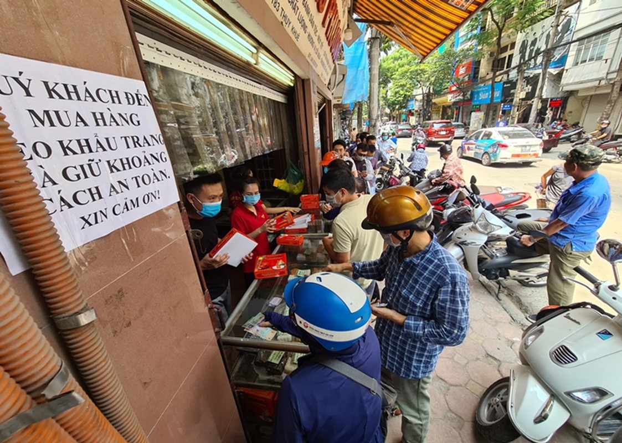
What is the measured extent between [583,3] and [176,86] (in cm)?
2626

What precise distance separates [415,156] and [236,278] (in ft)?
21.8

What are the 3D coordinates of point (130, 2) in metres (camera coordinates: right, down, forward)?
(-0.81, -0.98, 1.14)

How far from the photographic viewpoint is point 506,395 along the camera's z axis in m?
2.12

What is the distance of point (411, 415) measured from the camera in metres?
1.90

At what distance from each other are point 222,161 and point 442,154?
5.65 metres

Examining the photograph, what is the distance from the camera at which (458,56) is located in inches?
932

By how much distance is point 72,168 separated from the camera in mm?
714

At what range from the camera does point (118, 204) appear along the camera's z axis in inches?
33.2

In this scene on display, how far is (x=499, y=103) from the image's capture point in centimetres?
2402

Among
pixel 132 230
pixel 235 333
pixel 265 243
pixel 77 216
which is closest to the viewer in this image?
pixel 77 216

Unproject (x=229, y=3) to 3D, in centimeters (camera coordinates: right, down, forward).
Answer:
(-46, -124, 144)

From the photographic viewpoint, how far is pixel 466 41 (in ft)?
68.6

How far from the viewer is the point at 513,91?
75.2 ft

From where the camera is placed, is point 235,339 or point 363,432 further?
point 235,339

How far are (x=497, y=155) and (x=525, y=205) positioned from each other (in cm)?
661

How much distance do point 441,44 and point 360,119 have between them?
13675 millimetres

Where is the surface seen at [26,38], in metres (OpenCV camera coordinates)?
(-0.69, -0.45, 0.62)

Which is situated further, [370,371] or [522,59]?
[522,59]

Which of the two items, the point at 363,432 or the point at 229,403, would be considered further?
the point at 229,403

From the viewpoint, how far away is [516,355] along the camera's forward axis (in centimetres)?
274

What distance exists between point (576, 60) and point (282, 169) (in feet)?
79.2

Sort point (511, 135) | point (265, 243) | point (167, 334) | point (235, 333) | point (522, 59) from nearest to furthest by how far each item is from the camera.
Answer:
point (167, 334) → point (235, 333) → point (265, 243) → point (511, 135) → point (522, 59)
